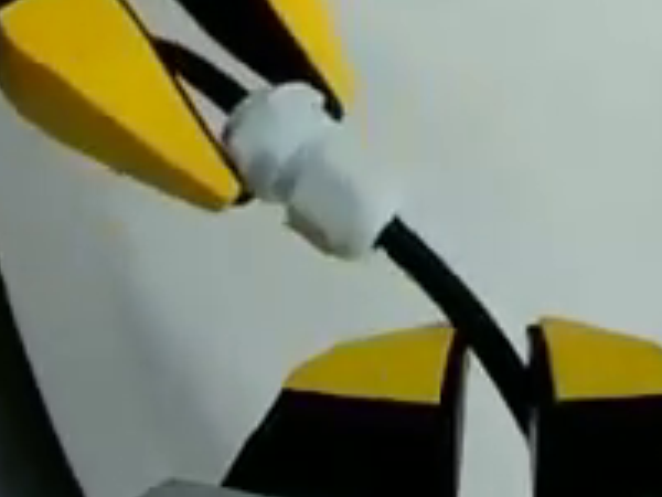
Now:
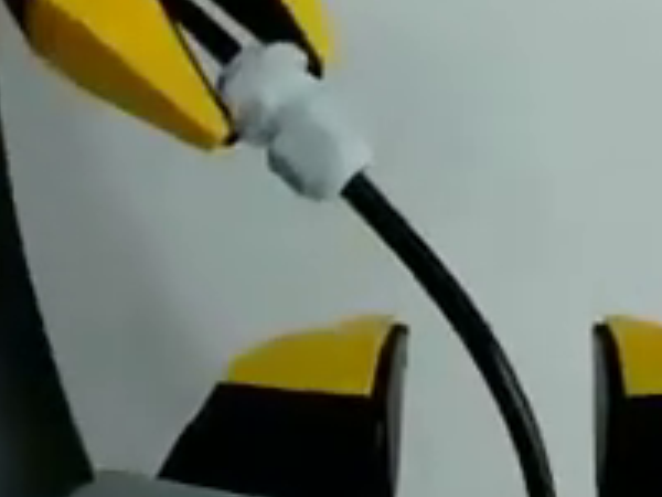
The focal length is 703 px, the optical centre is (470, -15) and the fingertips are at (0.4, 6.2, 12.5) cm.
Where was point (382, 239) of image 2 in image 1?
[411, 276]
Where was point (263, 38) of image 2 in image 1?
[271, 79]
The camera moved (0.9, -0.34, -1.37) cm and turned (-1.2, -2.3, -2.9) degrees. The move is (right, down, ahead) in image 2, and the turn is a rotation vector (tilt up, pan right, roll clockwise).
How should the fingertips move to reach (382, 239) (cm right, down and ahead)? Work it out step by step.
Same point in image 1: (411, 276)
Lens distortion: large, but it mostly cancels out here
Corrected for the turn = (411, 276) rotated by (1.2, 2.3, 2.9) degrees = (426, 255)
Disparity in x = 426 − 382 = 44 px
Pixels from centre = 426 − 470 = -44 px
Depth = (focal length × move right − pixels from centre × move ahead) / disparity = (703 × 0.9 − (-44) × (-1.37)) / 44 = (632.7 − 60.28) / 44 = 572.42 / 44 = 13.0 cm
Right of the camera ≈ -1.7 cm
Down from the camera ≈ 4.9 cm
Offset = (right, down, depth) − fingertips = (-1.7, 4.9, 13.0) − (0.4, 6.2, 12.5) = (-2.1, -1.3, 0.5) cm
Would closing now pinch that exact spot? maybe
